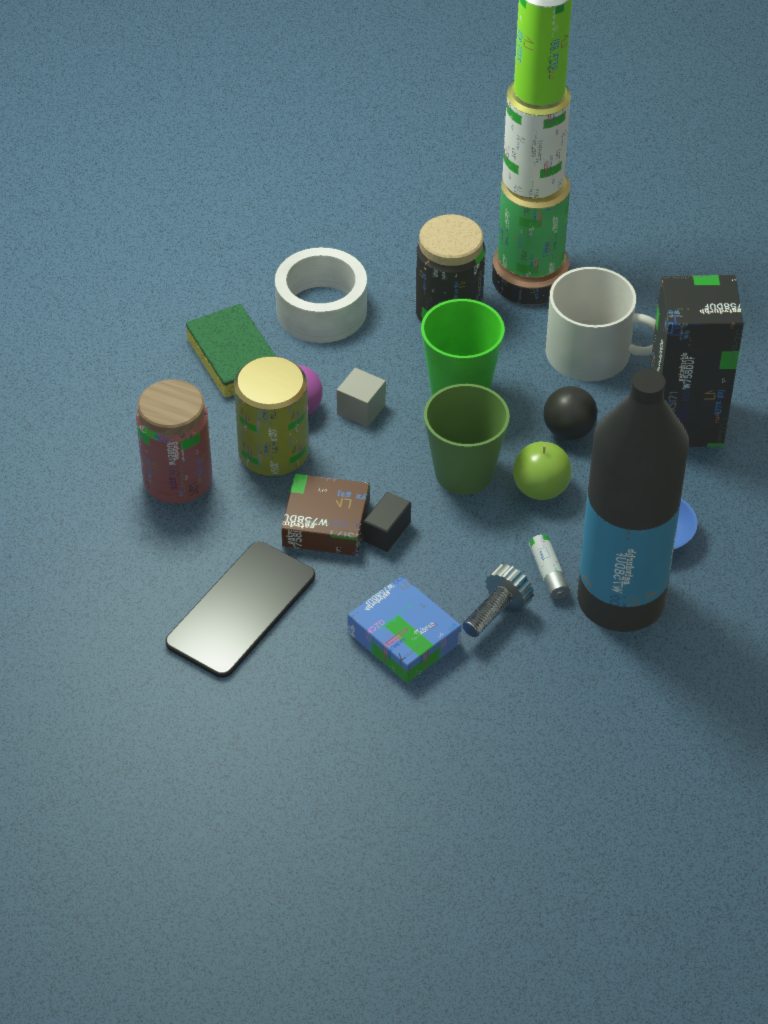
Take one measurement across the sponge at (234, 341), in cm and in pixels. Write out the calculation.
Physical size ≈ 7.2 cm
Opposite edges: (203, 362), (257, 328)
Apparent size = √((257 − 203)² + (362 − 328)²) = 64 px
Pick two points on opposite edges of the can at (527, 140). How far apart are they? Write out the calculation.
Physical size ≈ 6.5 cm
Opposite edges: (504, 139), (566, 142)
Apparent size = √((566 − 504)² + (142 − 139)²) = 62 px
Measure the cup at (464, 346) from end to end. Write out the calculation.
Physical size ≈ 9.4 cm
Opposite edges: (459, 299), (469, 383)
Apparent size = √((469 − 459)² + (383 − 299)²) = 85 px
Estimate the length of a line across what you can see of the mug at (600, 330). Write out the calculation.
Physical size ≈ 12.1 cm
Opposite edges: (597, 380), (605, 269)
Apparent size = √((605 − 597)² + (380 − 269)²) = 111 px
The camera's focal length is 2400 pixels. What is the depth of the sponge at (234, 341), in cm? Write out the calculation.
Distance from the camera = focal length × physical size / apparent size = 2400 × 7.2 / 64 = 270.0 cm
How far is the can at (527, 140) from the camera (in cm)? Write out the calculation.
Distance from the camera = focal length × physical size / apparent size = 2400 × 6.5 / 62 = 251.6 cm
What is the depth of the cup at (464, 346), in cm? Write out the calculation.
Distance from the camera = focal length × physical size / apparent size = 2400 × 9.4 / 85 = 265.4 cm
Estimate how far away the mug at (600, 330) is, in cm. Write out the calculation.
Distance from the camera = focal length × physical size / apparent size = 2400 × 12.1 / 111 = 261.6 cm
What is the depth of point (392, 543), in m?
2.425
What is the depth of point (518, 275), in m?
2.637
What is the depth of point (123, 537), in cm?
243.5
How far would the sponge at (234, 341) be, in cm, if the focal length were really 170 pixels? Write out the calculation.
Distance from the camera = focal length × physical size / apparent size = 170 × 7.2 / 64 = 19.1 cm
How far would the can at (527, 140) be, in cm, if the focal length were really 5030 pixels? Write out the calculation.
Distance from the camera = focal length × physical size / apparent size = 5030 × 6.5 / 62 = 527.3 cm
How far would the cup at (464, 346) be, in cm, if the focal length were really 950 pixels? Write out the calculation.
Distance from the camera = focal length × physical size / apparent size = 950 × 9.4 / 85 = 105.1 cm
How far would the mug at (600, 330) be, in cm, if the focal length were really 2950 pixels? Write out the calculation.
Distance from the camera = focal length × physical size / apparent size = 2950 × 12.1 / 111 = 321.6 cm
